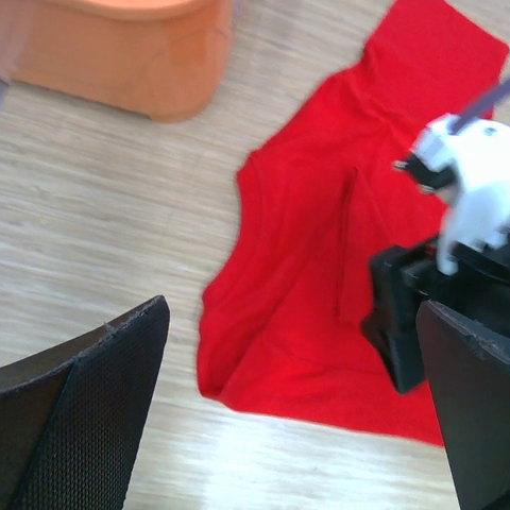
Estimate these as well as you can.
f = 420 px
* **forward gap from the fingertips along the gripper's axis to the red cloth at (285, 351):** 97 millimetres
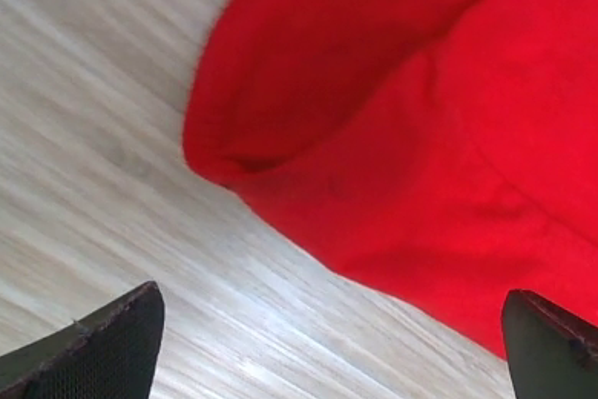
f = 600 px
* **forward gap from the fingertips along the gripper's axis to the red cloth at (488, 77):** 78 millimetres
